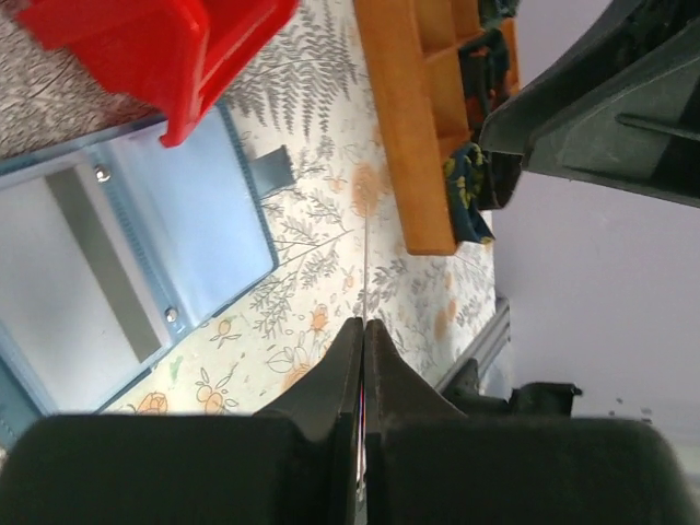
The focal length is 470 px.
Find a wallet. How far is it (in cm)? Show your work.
Location: (88, 245)
Endpoints: (49, 149), (122, 391)
Apparent span = sqrt((122 - 49)**2 + (391 - 149)**2) = 253 px
Actual span ~ 10.1 cm
Distance = focal length * actual span / apparent span = 470 * 10.1 / 253 = 18.8 cm
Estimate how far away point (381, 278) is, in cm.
42.3
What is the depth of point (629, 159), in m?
0.174
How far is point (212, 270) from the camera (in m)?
0.241
